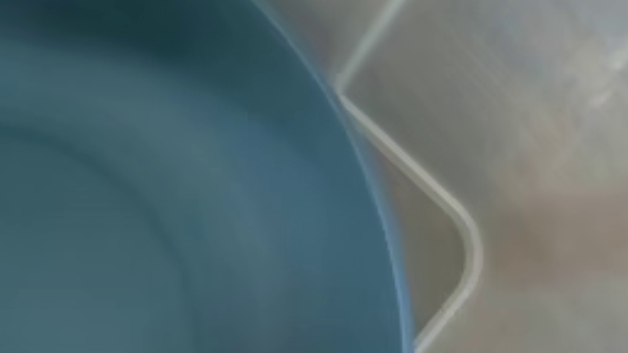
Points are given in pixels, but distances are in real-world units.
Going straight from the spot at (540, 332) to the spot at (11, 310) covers 16.2 cm.
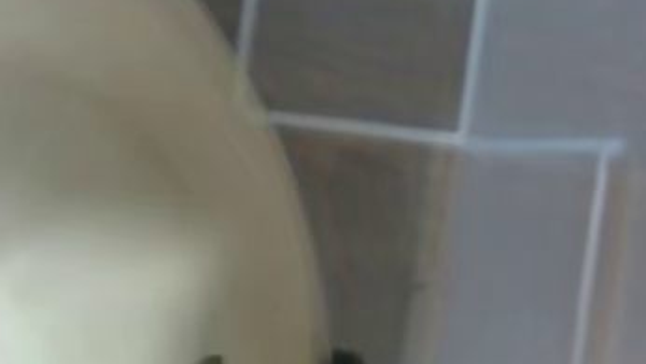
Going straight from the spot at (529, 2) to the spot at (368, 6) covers 4.8 cm.
